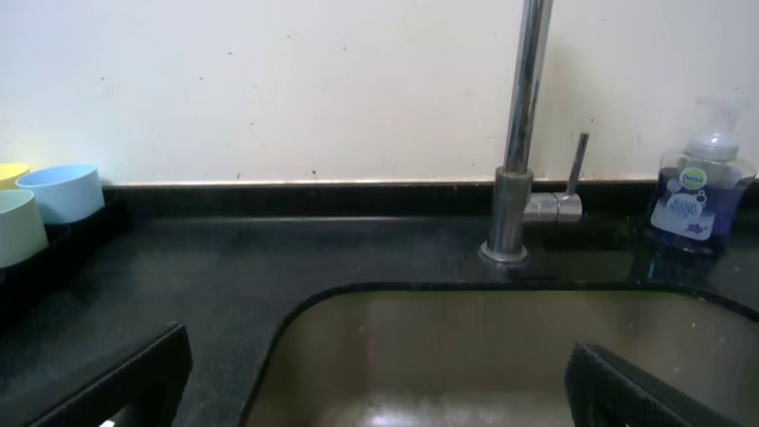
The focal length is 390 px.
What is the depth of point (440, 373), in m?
0.38
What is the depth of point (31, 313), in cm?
37.5
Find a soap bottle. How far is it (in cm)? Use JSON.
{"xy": [705, 176], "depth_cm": 43.9}
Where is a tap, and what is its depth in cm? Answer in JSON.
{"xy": [520, 206], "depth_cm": 41.4}
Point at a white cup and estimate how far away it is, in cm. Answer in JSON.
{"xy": [21, 229], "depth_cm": 38.3}
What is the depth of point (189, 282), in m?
0.42
